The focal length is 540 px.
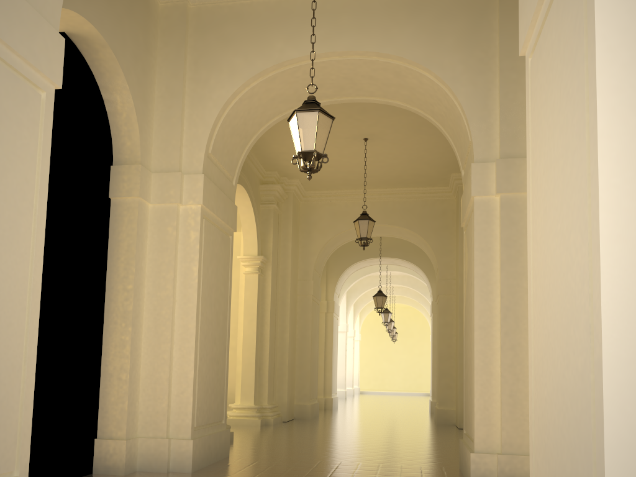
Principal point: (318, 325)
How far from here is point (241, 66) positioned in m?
7.50

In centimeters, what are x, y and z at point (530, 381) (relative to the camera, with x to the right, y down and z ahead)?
(137, 36, 351)

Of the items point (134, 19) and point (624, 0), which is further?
point (134, 19)

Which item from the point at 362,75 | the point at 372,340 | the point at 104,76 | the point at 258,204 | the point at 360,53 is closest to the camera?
the point at 104,76

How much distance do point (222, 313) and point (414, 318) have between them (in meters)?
34.5

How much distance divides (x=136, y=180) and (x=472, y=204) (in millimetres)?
4359

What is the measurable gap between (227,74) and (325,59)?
4.50 ft

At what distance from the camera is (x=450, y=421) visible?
14.8m

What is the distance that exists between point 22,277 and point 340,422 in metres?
11.7

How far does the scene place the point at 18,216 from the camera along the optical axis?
3973 millimetres

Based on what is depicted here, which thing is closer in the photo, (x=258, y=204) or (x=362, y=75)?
(x=362, y=75)

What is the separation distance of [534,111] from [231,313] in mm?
18018

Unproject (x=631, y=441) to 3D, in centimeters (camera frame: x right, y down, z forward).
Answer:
(124, 46, 216)

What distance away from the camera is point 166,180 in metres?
7.39

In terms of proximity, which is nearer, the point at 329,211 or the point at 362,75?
the point at 362,75

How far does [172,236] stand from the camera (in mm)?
7334

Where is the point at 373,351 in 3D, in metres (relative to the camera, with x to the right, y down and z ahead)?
(4.28, 2.00, 41.89)

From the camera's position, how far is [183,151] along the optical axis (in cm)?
753

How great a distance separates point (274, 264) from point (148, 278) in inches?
286

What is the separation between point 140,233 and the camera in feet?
23.6

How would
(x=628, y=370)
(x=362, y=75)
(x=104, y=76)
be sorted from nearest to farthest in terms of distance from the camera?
(x=628, y=370) → (x=104, y=76) → (x=362, y=75)

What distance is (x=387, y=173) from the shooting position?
46.9 ft

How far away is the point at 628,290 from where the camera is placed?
2208 mm
